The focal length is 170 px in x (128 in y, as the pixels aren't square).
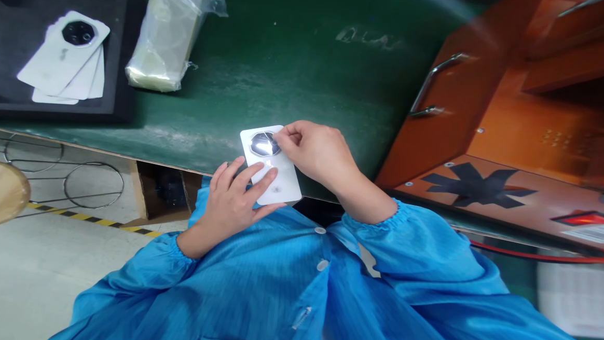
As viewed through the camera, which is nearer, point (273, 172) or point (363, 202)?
point (363, 202)

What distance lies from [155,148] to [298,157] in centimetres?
22.7

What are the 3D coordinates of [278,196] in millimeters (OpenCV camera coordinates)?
(-38, 57, 280)

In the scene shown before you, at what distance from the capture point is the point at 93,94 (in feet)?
0.531

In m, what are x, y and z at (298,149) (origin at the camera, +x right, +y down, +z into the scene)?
(-0.005, -0.036, 0.230)

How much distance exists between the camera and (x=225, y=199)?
0.227 m

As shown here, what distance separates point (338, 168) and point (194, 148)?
212 millimetres

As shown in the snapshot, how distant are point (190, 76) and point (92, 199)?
1.240 meters

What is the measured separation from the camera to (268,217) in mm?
343

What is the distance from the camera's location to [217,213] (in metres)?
0.225

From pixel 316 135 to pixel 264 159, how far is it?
0.315ft

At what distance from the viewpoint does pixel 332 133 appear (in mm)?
229

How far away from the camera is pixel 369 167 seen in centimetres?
33.3

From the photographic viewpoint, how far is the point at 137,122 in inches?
7.94

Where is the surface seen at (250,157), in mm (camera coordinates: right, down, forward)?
(-80, -29, 265)

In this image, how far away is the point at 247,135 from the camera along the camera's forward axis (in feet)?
0.857

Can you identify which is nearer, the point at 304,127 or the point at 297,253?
the point at 304,127

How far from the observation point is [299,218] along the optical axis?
37.0cm

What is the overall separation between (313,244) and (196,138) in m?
0.302

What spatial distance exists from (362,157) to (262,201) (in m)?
0.189
